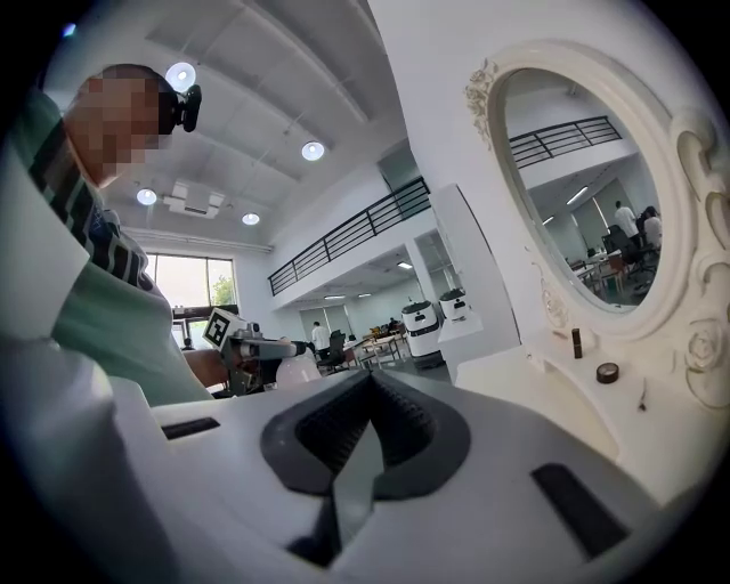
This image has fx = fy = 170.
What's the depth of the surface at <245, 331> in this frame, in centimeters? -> About 29.1 cm.
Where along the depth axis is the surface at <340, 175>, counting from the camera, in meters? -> About 4.475 m.
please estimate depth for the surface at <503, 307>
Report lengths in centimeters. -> About 103.5 cm.
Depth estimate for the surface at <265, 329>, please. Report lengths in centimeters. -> About 573.3 cm.
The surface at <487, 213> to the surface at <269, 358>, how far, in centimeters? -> About 116.7 cm.
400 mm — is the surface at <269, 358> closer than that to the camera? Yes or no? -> Yes.
